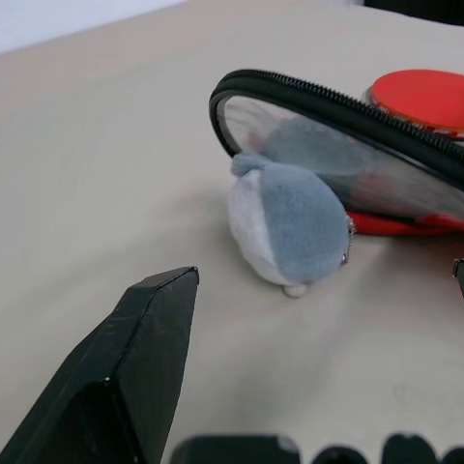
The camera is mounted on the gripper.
To blur out the table tennis paddle for privacy, which half of the image should I blur, right or left?
(A) right (B) left
(A)

If the photo were rotated a quarter turn clockwise, would the table tennis paddle end up nearer the top or bottom?
(A) top (B) bottom
(B)

